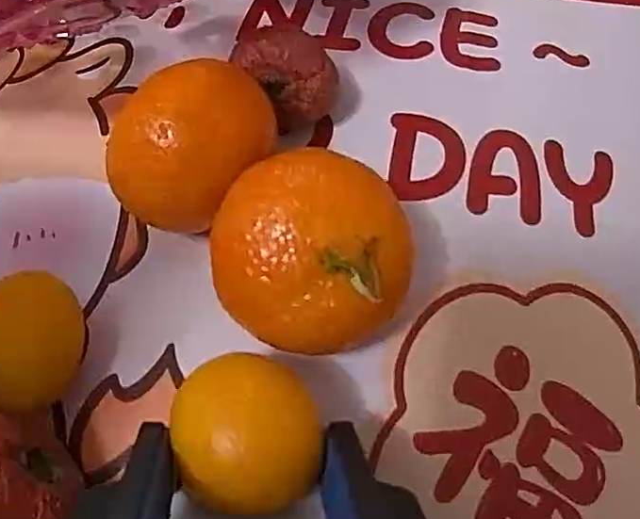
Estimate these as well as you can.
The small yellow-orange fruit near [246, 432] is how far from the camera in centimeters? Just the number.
10.4

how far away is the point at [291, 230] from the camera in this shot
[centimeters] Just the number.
11.3

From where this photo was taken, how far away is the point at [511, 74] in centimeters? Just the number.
17.8

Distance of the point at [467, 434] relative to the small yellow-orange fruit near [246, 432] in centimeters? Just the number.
5.5

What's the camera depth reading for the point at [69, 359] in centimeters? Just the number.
12.5

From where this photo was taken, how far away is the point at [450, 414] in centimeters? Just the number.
13.0

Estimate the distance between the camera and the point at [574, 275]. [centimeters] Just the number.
14.5

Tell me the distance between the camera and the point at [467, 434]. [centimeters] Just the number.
12.8

